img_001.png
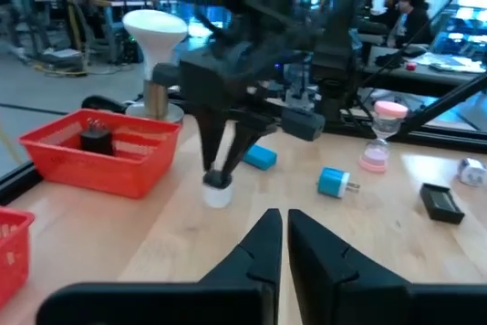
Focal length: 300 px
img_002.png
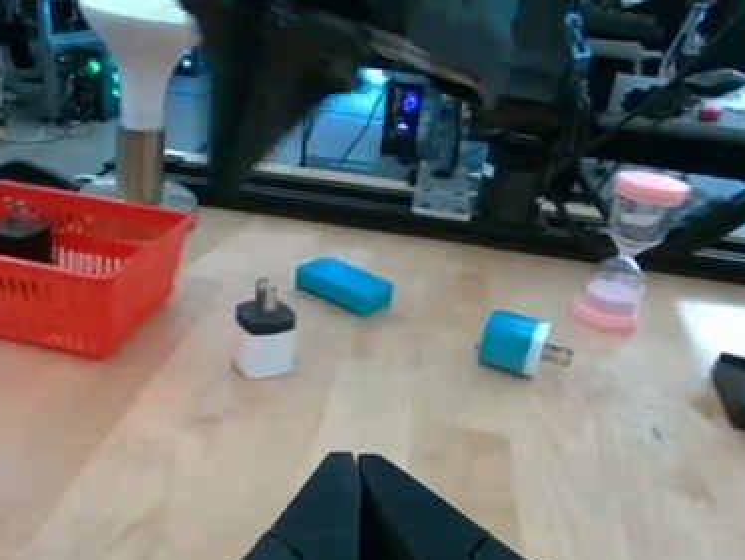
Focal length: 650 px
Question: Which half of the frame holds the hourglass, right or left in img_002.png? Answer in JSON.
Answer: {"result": "right"}

